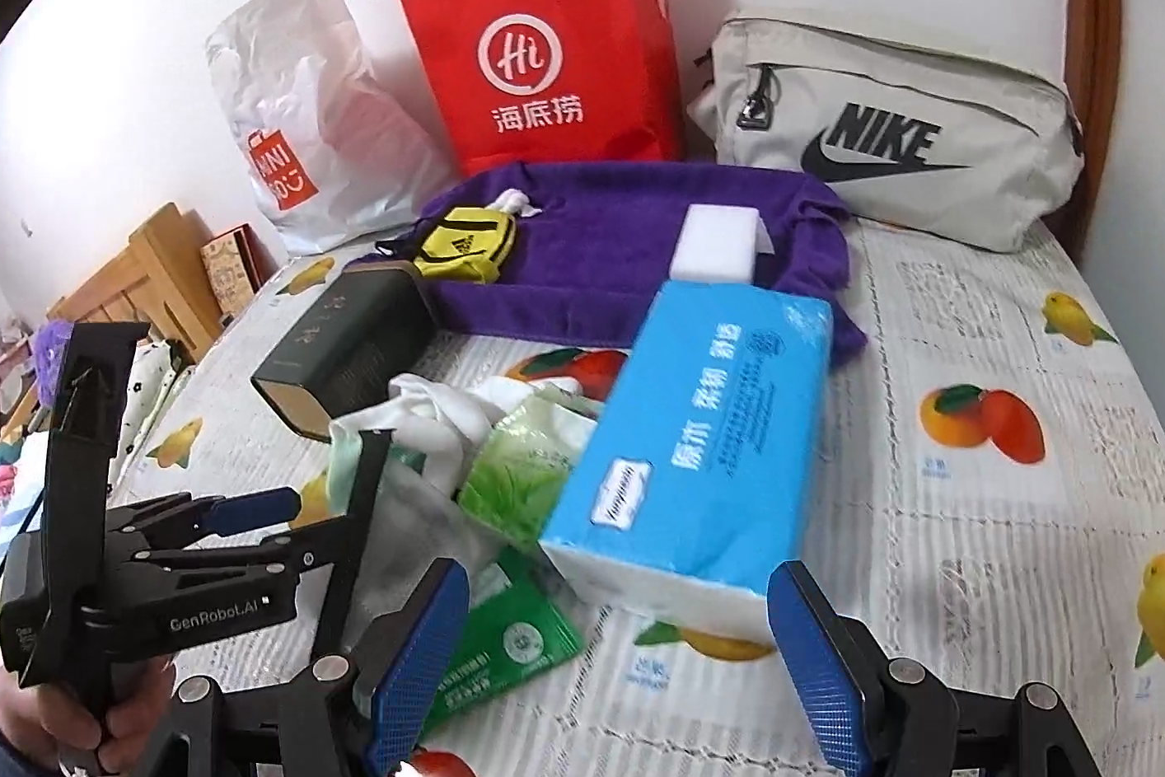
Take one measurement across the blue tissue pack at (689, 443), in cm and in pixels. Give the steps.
Actual span ≈ 8.4 cm
Edge pixels: (600, 415), (808, 481)
Span in the image = √((808 - 600)² + (481 - 415)²) = 218 px
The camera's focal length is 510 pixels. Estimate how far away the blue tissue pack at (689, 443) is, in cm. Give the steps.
Distance from the camera = focal length × actual span / span in the image = 510 × 8.4 / 218 = 19.7 cm
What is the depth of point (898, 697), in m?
0.065
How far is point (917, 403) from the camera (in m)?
0.246
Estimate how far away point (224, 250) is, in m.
0.703
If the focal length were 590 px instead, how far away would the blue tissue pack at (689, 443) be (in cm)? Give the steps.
Distance from the camera = focal length × actual span / span in the image = 590 × 8.4 / 218 = 22.7 cm
